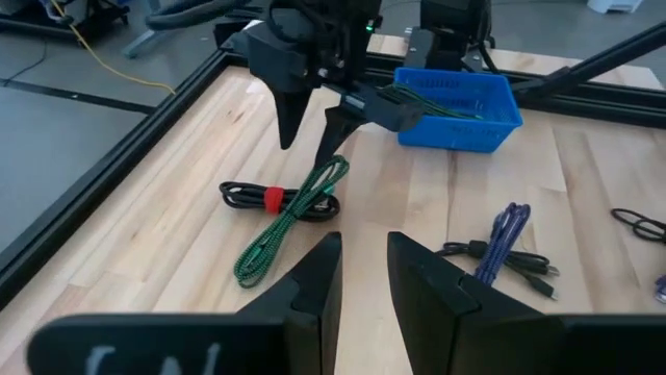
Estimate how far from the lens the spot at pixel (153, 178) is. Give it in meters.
The camera is 0.406m from the spot at pixel (153, 178).
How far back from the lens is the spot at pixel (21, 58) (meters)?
Around 2.217m.
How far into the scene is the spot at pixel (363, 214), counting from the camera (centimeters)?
Approximately 37.4cm.
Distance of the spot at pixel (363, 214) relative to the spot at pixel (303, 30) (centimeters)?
Roughly 20.3cm in a straight line.
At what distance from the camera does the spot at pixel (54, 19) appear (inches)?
85.0in.
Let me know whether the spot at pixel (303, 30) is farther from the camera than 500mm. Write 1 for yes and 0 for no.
0
